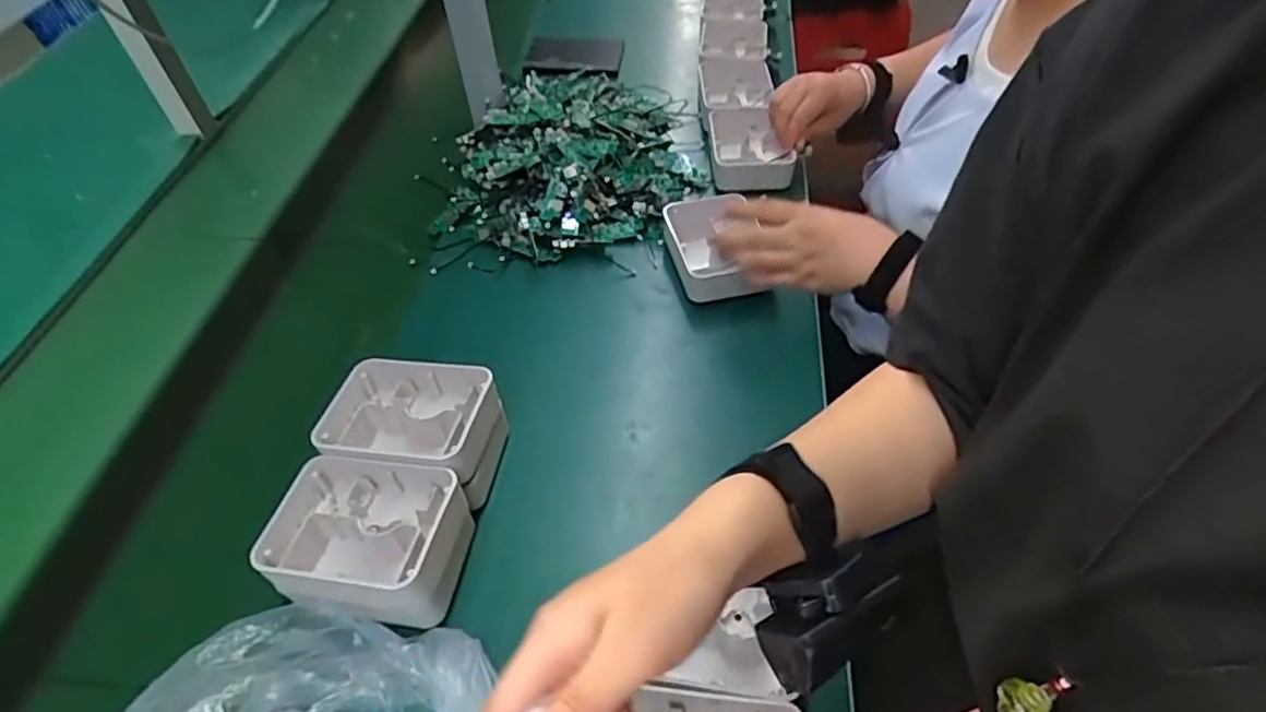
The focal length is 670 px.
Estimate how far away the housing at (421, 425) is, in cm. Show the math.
Edge pixels: (338, 390), (503, 452)
Real size ≈ 15.3 cm
Size in pixels = √((503 − 338)² + (452 − 390)²) = 176 px
Depth = focal length × real size / size in pixels = 670 × 15.3 / 176 = 58.2 cm
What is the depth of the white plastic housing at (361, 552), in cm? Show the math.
Edge pixels: (272, 515), (465, 559)
Real size ≈ 15.1 cm
Size in pixels = √((465 − 272)² + (559 − 515)²) = 198 px
Depth = focal length × real size / size in pixels = 670 × 15.1 / 198 = 51.1 cm
